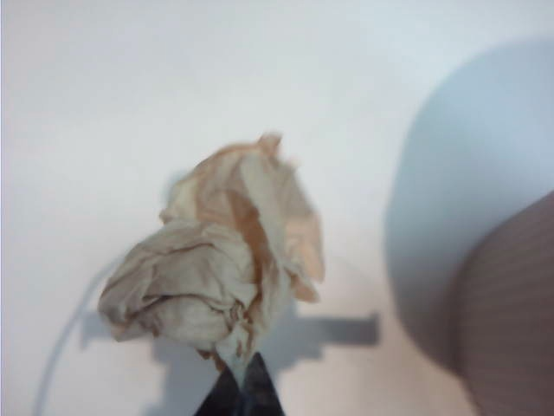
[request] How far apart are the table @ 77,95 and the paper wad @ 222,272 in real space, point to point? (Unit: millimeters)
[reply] About 268 mm.
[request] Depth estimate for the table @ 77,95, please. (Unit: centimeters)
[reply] 30.7 cm.
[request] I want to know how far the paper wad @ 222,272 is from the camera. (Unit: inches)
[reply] It's roughly 4.1 in from the lens.
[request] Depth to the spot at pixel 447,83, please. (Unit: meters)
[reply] It's 0.320 m away.
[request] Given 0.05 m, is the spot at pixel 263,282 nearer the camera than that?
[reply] No
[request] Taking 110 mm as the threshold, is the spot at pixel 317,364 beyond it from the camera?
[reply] Yes
